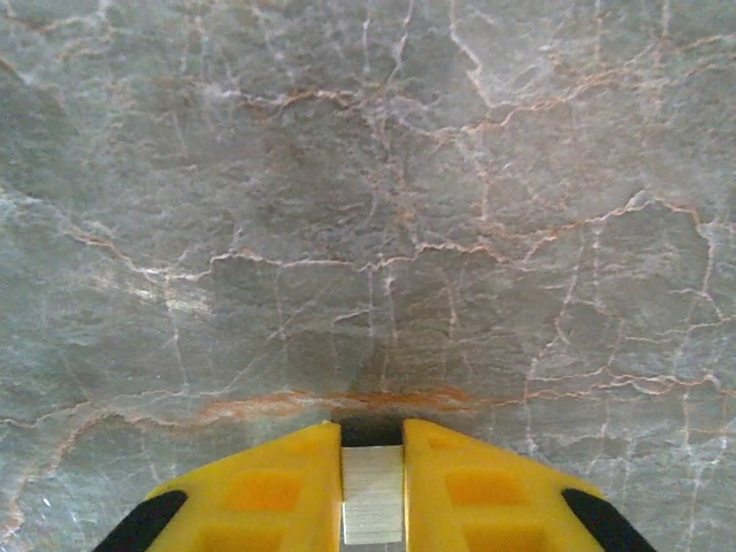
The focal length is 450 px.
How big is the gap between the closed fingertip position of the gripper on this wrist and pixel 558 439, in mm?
39

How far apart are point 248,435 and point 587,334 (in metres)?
0.069

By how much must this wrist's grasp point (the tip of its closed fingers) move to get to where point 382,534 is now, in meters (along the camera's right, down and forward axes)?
(0.002, 0.021, 0.003)

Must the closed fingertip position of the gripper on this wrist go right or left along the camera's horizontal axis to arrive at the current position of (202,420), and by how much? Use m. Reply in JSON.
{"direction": "left", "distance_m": 0.034}

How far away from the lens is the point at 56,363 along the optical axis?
0.082m

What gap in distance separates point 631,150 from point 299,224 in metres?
0.056

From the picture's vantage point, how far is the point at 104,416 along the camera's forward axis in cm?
8.7

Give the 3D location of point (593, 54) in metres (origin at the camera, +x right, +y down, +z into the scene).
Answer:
(0.033, -0.033, 0.067)

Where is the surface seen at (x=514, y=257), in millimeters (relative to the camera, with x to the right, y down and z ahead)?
(25, -3, 79)

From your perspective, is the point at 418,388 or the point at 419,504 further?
the point at 418,388

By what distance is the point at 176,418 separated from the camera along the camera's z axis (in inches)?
3.46

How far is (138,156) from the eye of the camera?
0.069m

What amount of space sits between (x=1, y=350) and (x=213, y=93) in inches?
2.40

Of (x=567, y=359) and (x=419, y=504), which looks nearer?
(x=419, y=504)

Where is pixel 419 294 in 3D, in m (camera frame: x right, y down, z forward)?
(0.008, 0.004, 0.081)

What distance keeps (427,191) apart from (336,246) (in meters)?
0.018

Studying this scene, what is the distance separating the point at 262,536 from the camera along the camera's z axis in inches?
2.29

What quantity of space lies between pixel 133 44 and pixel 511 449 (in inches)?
3.94

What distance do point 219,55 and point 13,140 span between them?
34 mm

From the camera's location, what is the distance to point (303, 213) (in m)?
0.074

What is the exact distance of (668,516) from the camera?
10.6 centimetres

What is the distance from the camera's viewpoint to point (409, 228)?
76 mm

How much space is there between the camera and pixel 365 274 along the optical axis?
0.079m

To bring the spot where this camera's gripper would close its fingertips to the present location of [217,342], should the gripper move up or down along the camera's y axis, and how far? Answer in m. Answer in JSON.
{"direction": "up", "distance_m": 0.022}
